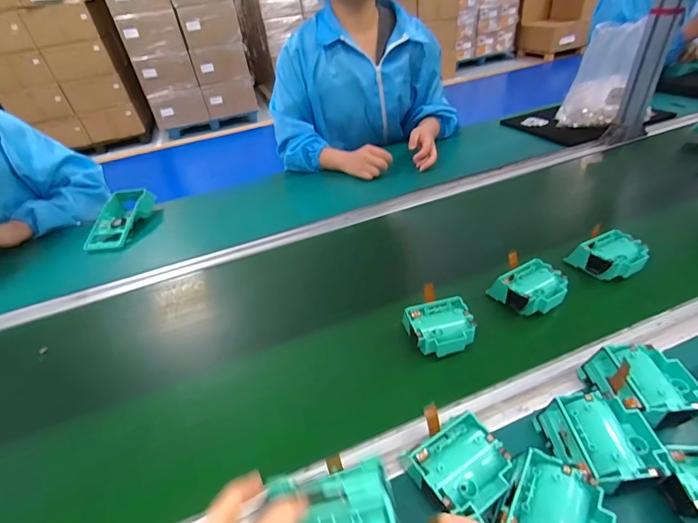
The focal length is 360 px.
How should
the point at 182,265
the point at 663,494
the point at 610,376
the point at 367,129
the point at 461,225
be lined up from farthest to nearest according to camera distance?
the point at 367,129
the point at 461,225
the point at 182,265
the point at 610,376
the point at 663,494

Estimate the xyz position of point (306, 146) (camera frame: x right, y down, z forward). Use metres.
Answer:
(-0.104, -0.282, 0.894)

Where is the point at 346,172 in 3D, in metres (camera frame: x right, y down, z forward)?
(-0.006, -0.214, 0.871)

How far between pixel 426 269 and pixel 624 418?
51.6 cm

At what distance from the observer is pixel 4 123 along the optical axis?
0.79m

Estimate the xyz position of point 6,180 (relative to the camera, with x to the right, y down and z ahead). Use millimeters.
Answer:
(-737, -174, 785)

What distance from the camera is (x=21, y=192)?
2.688ft

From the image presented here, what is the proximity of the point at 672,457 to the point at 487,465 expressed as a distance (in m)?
0.15

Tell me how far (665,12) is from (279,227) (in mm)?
927

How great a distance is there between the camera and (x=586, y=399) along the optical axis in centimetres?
33.7

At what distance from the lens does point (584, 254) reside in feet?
1.70

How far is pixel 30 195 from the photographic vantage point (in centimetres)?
84.2

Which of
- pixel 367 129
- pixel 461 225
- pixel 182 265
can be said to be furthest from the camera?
pixel 367 129

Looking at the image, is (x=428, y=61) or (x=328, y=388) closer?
(x=328, y=388)

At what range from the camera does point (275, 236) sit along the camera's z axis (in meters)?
0.74

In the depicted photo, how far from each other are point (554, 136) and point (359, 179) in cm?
51.1

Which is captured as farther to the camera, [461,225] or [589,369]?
[461,225]

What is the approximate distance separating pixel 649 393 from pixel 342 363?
61.2cm

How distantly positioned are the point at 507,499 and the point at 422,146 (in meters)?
0.72

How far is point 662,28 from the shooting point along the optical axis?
0.75 m

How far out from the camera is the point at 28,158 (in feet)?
2.67

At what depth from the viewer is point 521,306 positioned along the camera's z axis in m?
0.47

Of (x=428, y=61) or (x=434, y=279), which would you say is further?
(x=428, y=61)
